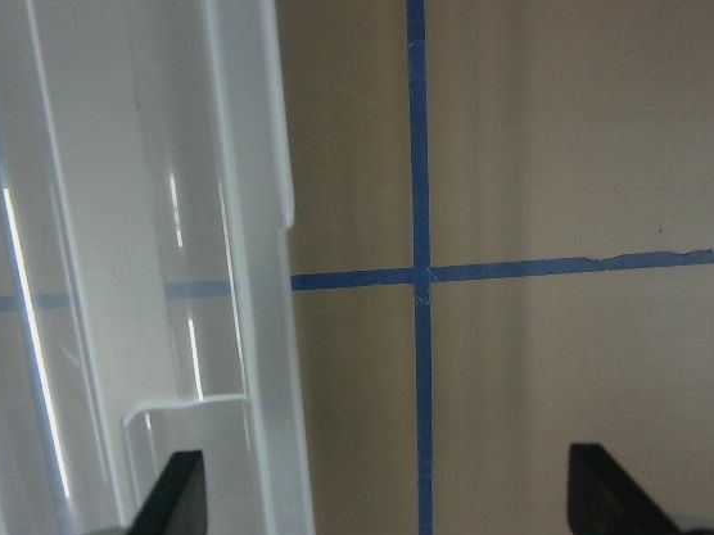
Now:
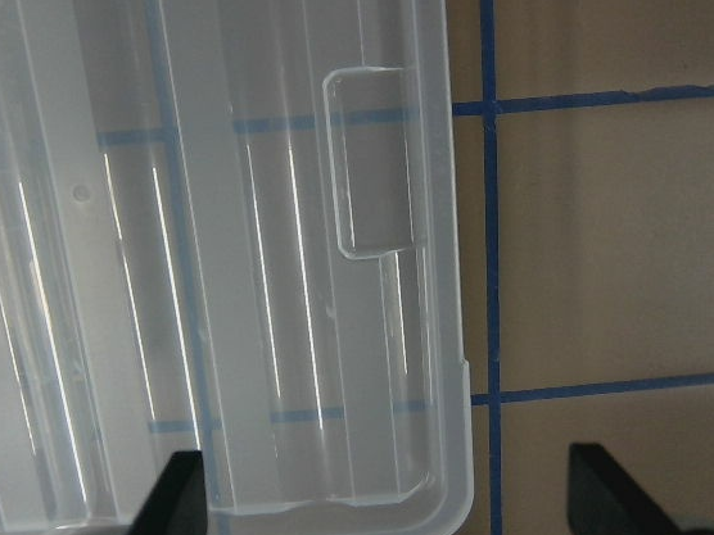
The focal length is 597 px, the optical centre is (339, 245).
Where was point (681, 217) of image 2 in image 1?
[650, 400]
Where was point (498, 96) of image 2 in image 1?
[433, 263]
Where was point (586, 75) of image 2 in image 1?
[540, 239]
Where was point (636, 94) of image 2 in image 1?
[600, 261]
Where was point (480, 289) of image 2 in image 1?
[411, 479]
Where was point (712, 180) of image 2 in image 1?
[688, 358]
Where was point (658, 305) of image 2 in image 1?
hidden
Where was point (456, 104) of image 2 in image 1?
[379, 271]
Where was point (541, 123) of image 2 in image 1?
[485, 294]
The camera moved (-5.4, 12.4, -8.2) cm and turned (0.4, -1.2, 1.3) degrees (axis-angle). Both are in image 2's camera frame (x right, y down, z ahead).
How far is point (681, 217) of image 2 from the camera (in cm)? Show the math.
Match in image 1: (650, 400)
Lens distortion: small
Without the rotation = (650, 400) rotated by (-0.4, 1.2, -1.3) degrees = (670, 399)
Shift in y = 399 − 217 = 182 px
Pixels from centre = 399 − 245 = 154 px
Depth = (focal length × move down − pixels from centre × move ahead) ÷ shift = (597 × 12.4 − 154 × (-8.2)) ÷ 182 = (7402.8 − (-1262.8)) ÷ 182 = 8665.6 ÷ 182 = 47.6 cm
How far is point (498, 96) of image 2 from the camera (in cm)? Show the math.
Match in image 1: (433, 263)
Lens distortion: small
Without the rotation = (433, 263) rotated by (-0.4, 1.2, -1.3) degrees = (446, 265)
Shift in y = 265 − 96 = 169 px
Pixels from centre = 265 − 245 = 20 px
Depth = (focal length × move down − pixels from centre × move ahead) ÷ shift = (597 × 12.4 − 20 × (-8.2)) ÷ 169 = (7402.8 − (-164)) ÷ 169 = 7566.8 ÷ 169 = 44.8 cm
